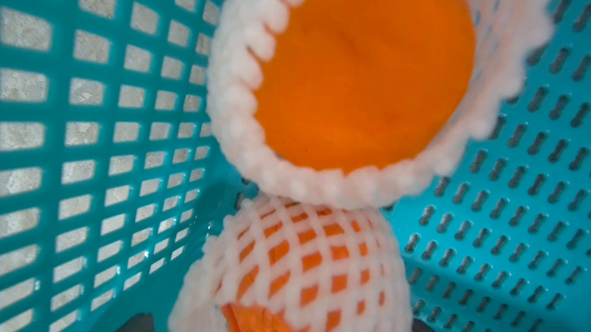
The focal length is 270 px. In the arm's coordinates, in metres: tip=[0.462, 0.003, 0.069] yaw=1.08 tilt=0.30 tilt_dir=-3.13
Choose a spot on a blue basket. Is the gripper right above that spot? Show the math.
Blue basket: pixel (73, 178)
Where the gripper would land: (281, 321)
Gap right in the image: about -0.057 m
Gap up in the image: about 0.051 m
Image right, in the arm's axes = (cos(yaw), sin(yaw)) = (cos(1.08), sin(1.08)) = (0.471, 0.882)
Image up, in the arm's axes = (-sin(yaw), cos(yaw)) = (-0.882, 0.471)
Move = gap right * image right + gap up * image up = -0.057 * (0.471, 0.882) + 0.051 * (-0.882, 0.471) = (-0.072, -0.026) m
Target = tip + move = (0.462, 0.003) + (-0.072, -0.026) = (0.390, -0.023) m
Length of the move = sqrt((-0.072)^2 + (-0.026)^2) = 0.077 m
Lined up (within 0.02 m)? 0.077 >= 0.02, so no
